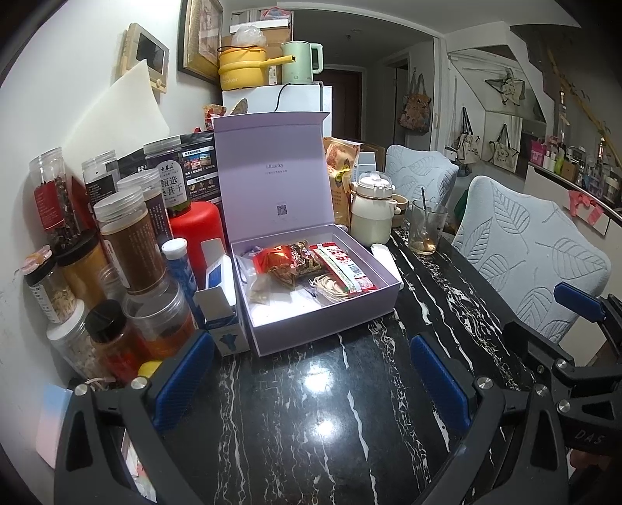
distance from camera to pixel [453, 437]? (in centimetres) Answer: 18.0
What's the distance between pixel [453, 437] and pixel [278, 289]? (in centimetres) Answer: 35.1
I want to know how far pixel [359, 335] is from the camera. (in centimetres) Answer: 32.6
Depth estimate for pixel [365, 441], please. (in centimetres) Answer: 19.8
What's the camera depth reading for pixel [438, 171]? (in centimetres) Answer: 66.1
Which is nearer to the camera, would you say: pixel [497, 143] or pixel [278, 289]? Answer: pixel [278, 289]
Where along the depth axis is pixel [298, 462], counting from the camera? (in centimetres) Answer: 17.9
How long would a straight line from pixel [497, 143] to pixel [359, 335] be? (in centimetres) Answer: 259.0
